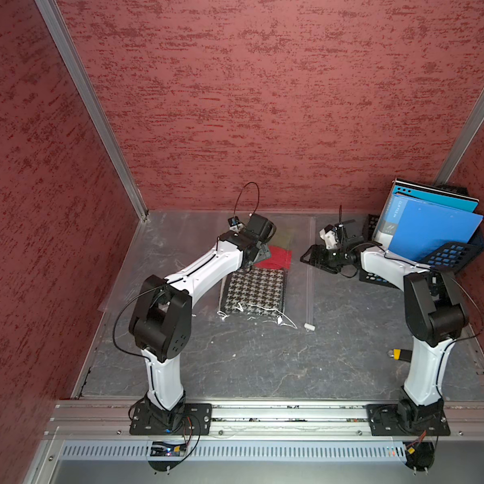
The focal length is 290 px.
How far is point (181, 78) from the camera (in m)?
0.849
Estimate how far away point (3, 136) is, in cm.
61.6
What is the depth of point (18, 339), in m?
0.653
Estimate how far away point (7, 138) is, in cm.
62.4
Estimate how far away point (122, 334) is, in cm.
89.6
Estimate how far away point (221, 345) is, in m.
0.885
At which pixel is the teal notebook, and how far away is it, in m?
(410, 189), 0.876 m
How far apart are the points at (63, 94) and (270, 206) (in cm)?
76.7
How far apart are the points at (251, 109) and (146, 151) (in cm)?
41.6
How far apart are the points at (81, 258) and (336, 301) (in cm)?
80.8
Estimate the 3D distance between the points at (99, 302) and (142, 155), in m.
0.532
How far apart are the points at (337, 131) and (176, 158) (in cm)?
57.5
